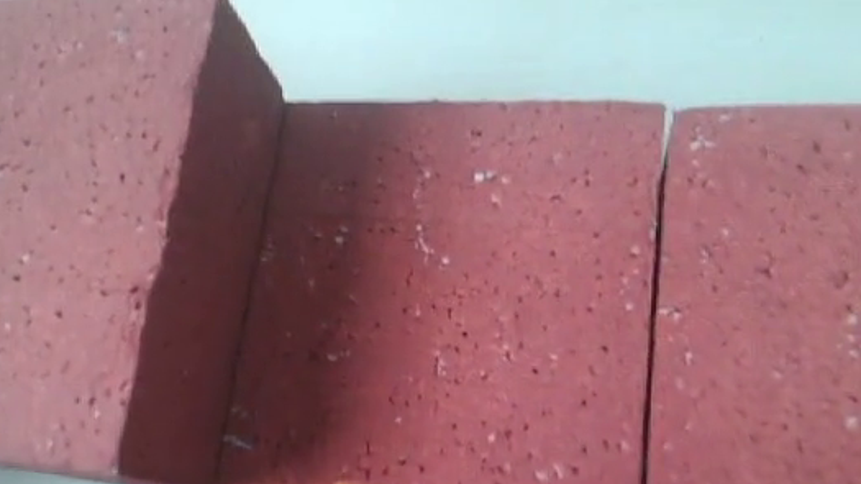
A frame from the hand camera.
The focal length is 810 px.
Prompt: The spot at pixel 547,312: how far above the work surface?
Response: Its height is 0.040 meters.

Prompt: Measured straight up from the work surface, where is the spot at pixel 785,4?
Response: Its height is 0.000 meters.

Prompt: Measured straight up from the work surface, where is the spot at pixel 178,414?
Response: It's 0.067 meters up.

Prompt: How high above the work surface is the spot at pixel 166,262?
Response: Its height is 0.085 meters.

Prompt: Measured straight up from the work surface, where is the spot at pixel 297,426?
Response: It's 0.041 meters up.

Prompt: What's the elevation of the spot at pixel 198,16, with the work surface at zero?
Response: It's 0.089 meters up.

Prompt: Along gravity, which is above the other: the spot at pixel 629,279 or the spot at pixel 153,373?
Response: The spot at pixel 153,373 is higher.

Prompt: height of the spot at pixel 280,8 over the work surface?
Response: Its height is 0.000 meters.

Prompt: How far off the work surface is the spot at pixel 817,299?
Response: It's 0.039 meters up.

